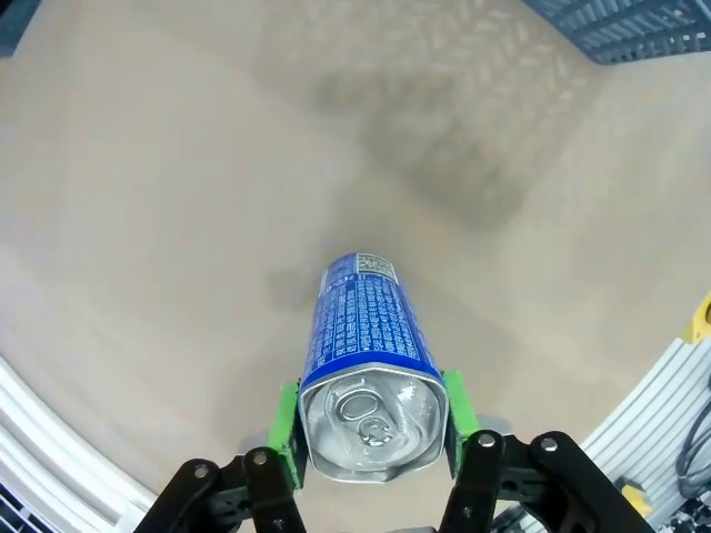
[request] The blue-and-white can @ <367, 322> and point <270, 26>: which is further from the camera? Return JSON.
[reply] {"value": "point <270, 26>"}
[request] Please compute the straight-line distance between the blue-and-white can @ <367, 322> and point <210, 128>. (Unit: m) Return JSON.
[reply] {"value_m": 0.169}
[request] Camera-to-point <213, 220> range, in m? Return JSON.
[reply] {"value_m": 0.242}
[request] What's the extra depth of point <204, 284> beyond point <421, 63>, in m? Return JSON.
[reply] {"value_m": 0.044}
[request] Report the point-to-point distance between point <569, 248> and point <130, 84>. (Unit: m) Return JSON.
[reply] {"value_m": 0.315}
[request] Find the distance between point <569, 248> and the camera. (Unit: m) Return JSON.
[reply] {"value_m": 0.243}
